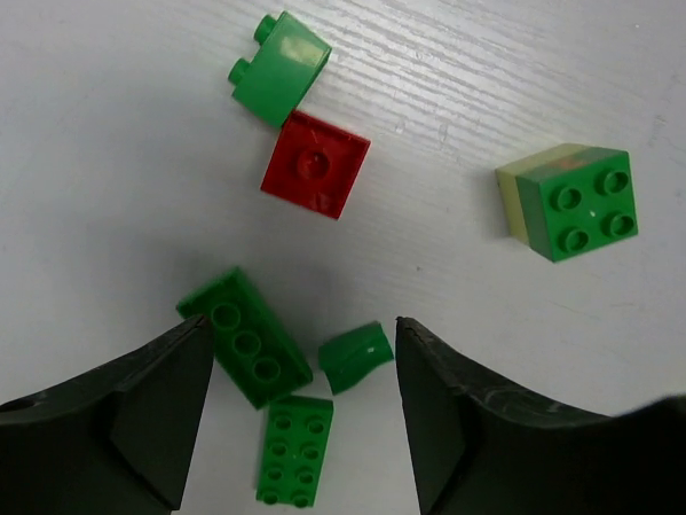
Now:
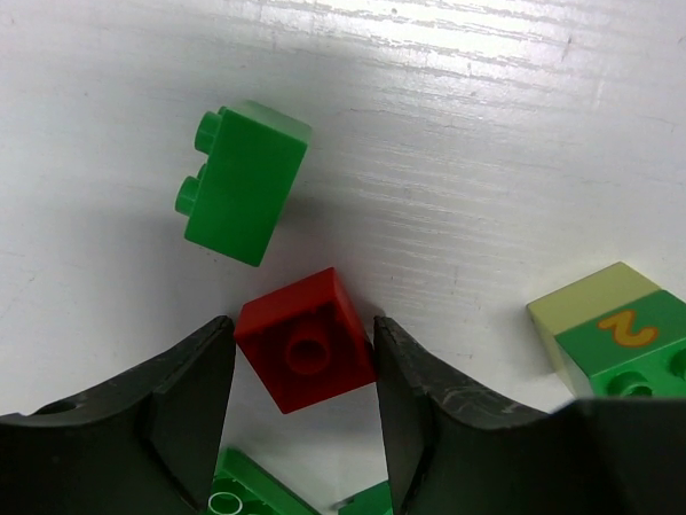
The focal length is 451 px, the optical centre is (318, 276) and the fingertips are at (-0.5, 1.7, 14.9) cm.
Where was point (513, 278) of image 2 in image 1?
[488, 146]
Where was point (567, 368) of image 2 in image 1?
[525, 219]
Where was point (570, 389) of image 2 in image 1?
[527, 243]
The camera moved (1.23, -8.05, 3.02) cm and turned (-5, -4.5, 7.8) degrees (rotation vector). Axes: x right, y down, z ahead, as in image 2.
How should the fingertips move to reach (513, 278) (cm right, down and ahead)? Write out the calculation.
Same point in image 1: (488, 146)
Lens distortion: small
Without the rotation = (488, 146) rotated by (5, 4.5, -7.8) degrees = (512, 71)
Disparity in y = 71 − 278 = -207 px
Pixels from centre = 71 − 276 = -205 px
Depth = (focal length × move down − pixels from centre × move ahead) ÷ disparity = (451 × (-8.05) − (-205) × 3.02) ÷ (-207) = (-3630.55 − (-619.1)) ÷ (-207) = -3011.45 ÷ (-207) = 14.5 cm
Right of the camera = (x − centre x) × depth ÷ focal length = (513 − 318) × 14.5 ÷ 451 = 6.3 cm
Down from the camera = (y − centre y) × depth ÷ focal length = (278 − 276) × 14.5 ÷ 451 = 0.1 cm
Offset = (right, down, depth) − fingertips = (6.3, 0.1, 14.5) − (-0.5, 1.7, 14.9) = (6.8, -1.6, -0.4) cm
Between the fingers? no
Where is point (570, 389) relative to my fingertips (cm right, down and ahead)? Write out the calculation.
Same point in image 1: (527, 243)
Lens distortion: small
Without the rotation = (527, 243) rotated by (5, 4.5, -7.8) degrees = (565, 169)
Disparity in y = 169 − 389 = -220 px
Pixels from centre = 169 − 276 = -107 px
Depth = (focal length × move down − pixels from centre × move ahead) ÷ disparity = (451 × (-8.05) − (-107) × 3.02) ÷ (-220) = (-3630.55 − (-323.14)) ÷ (-220) = -3307.41 ÷ (-220) = 15.0 cm
Right of the camera = (x − centre x) × depth ÷ focal length = (570 − 318) × 15.0 ÷ 451 = 8.4 cm
Down from the camera = (y − centre y) × depth ÷ focal length = (389 − 276) × 15.0 ÷ 451 = 3.8 cm
Offset = (right, down, depth) − fingertips = (8.4, 3.8, 15.0) − (-0.5, 1.7, 14.9) = (8.9, 2.1, 0.1) cm
Between the fingers? no
